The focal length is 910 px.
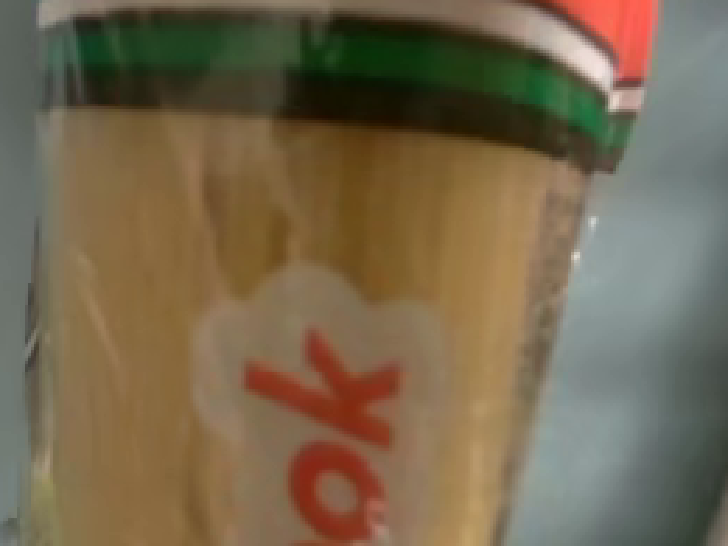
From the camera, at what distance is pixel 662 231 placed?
17.7cm

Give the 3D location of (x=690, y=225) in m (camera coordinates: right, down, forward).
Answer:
(0.058, -0.008, 0.177)

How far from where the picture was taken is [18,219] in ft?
0.528

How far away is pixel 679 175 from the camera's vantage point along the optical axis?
0.177m

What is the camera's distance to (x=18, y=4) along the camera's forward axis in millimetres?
158

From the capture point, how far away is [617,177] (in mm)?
176

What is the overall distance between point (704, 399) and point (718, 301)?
1.8 cm

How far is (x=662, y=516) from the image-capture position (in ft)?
0.568

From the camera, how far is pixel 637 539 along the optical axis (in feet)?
0.574

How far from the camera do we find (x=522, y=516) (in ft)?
0.586

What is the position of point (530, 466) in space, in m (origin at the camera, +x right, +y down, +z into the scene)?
(0.031, 0.037, 0.178)

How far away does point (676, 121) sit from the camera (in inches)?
6.94

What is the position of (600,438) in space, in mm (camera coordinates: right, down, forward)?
(44, 31, 179)
